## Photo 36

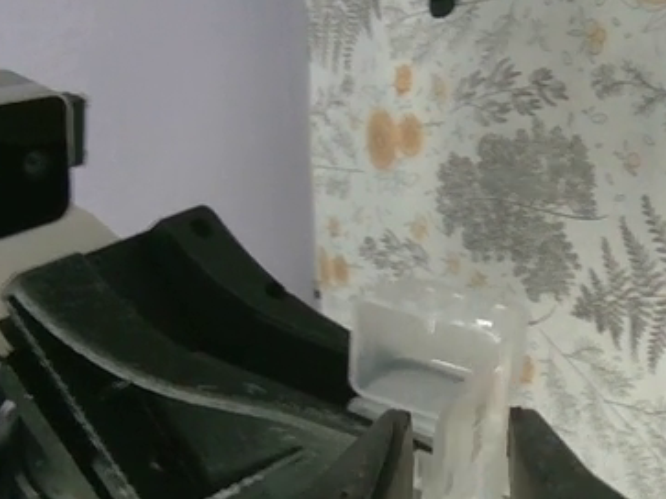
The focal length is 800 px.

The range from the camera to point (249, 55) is 77.1cm.
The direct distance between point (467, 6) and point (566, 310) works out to 19.7cm.
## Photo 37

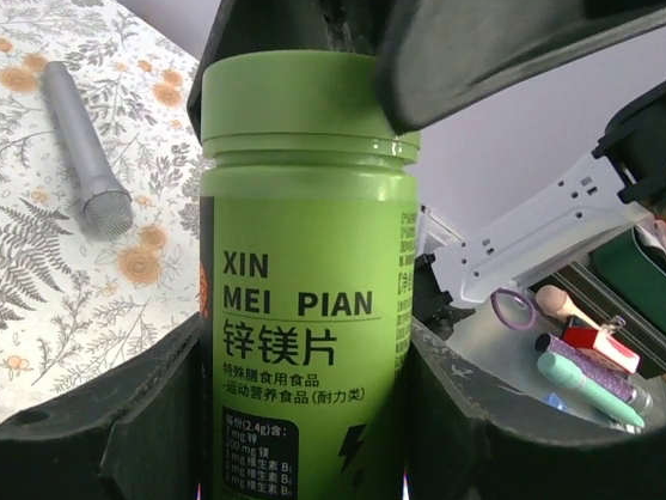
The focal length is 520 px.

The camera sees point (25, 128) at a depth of 54.4cm.
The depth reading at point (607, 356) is 84.2cm.
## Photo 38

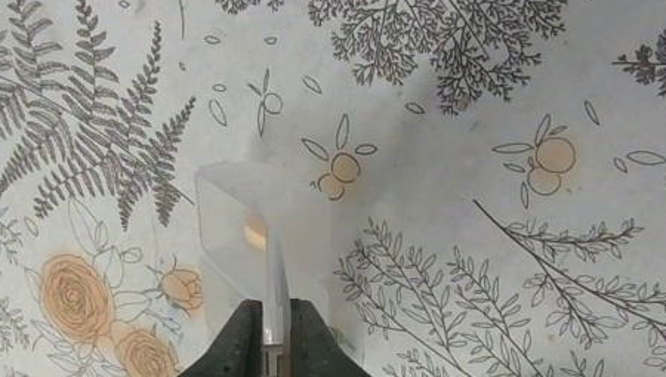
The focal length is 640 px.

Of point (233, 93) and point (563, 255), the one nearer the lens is point (563, 255).
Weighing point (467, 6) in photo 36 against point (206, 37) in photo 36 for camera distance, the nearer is point (467, 6) in photo 36.
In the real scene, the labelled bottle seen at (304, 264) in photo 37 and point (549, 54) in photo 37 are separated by 6.4cm, point to point.
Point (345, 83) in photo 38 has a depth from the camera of 19.9cm.
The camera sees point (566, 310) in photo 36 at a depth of 44.8cm.
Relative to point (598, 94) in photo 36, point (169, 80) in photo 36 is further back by 34.1cm.
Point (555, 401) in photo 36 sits 46.7cm from the camera.
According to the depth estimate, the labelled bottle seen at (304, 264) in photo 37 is 9.8cm from the camera.
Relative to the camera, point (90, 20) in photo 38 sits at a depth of 22.8cm.
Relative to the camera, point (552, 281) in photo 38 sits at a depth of 18.8cm.
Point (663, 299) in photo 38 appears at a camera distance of 17.8cm.
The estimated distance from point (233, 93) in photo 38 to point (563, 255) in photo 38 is 11.4cm.
